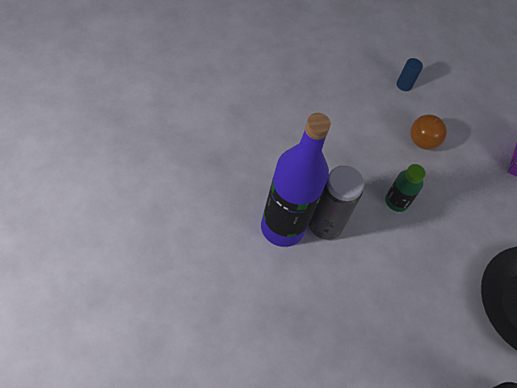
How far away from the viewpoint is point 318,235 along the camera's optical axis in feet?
3.38

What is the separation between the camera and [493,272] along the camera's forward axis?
103.2cm

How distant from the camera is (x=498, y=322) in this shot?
0.99 m

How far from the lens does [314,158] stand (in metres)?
0.83

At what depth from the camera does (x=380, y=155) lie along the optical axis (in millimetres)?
1140

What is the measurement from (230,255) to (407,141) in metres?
0.41

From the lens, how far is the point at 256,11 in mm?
1280

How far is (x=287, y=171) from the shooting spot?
2.817 ft

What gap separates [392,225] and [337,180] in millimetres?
201

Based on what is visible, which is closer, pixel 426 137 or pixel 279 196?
pixel 279 196

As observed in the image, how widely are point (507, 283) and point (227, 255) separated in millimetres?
473

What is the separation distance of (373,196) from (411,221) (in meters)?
0.08

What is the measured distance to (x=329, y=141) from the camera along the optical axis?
3.746 ft

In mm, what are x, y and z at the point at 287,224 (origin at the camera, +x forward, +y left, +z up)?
(954, -44, -47)

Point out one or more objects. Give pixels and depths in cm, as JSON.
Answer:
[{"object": "jar", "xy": [337, 202], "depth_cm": 92.7}, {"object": "bottle", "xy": [405, 188], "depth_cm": 102.5}]

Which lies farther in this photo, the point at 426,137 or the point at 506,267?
the point at 426,137

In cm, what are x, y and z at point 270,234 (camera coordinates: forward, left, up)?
(100.7, -1.9, -6.5)

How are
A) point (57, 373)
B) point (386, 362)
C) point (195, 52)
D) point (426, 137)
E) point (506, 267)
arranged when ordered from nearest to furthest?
point (57, 373), point (386, 362), point (506, 267), point (426, 137), point (195, 52)
